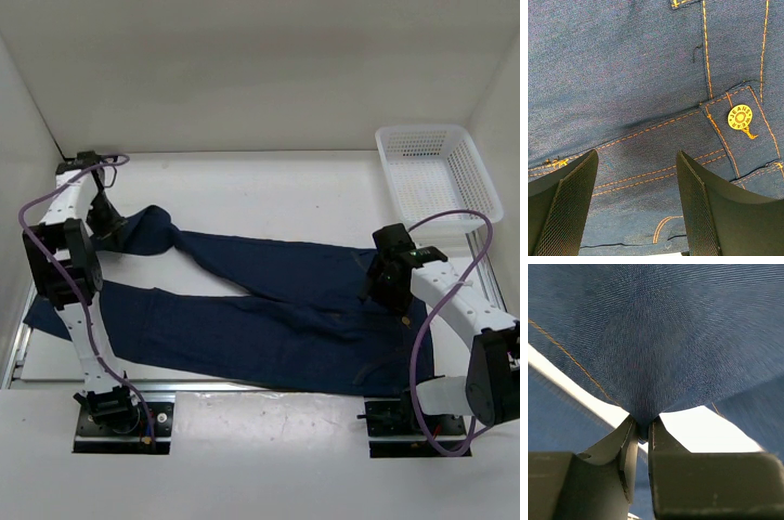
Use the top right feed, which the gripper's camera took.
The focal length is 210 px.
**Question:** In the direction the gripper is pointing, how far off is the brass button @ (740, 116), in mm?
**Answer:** 31 millimeters

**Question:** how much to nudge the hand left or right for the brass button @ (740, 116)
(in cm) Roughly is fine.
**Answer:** right: 8 centimeters

